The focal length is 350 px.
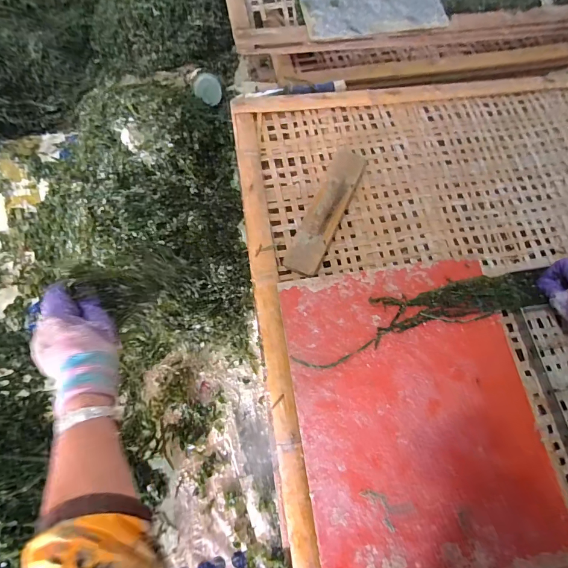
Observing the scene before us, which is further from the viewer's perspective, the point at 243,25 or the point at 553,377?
the point at 243,25

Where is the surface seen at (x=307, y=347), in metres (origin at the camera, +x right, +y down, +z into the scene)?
(0.034, 0.087, 0.473)

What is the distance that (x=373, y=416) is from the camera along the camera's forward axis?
432mm

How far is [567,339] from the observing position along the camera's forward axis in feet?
1.624

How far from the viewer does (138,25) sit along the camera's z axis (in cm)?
86.9

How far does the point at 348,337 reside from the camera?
0.476 metres

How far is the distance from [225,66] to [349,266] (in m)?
0.628

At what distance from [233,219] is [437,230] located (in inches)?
14.10

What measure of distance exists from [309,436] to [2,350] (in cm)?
54.0

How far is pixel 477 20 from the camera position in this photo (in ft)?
2.419

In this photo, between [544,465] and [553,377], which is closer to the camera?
[544,465]

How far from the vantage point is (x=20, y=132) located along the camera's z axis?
845 millimetres

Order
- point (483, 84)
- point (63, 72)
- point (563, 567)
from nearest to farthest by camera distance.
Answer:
point (563, 567)
point (483, 84)
point (63, 72)

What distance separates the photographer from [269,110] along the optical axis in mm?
670

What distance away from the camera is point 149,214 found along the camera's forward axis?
23.95 inches

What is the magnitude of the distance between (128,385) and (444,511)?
0.493m

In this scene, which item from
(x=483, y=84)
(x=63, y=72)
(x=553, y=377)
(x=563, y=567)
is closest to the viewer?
(x=563, y=567)

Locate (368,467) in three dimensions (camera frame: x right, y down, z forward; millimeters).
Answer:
(104, 226, 409)

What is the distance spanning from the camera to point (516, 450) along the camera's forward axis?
41.1 centimetres

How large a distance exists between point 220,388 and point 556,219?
2.097 feet

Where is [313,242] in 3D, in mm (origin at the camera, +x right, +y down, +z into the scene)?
(46, -60, 542)

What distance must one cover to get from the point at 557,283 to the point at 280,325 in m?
0.422
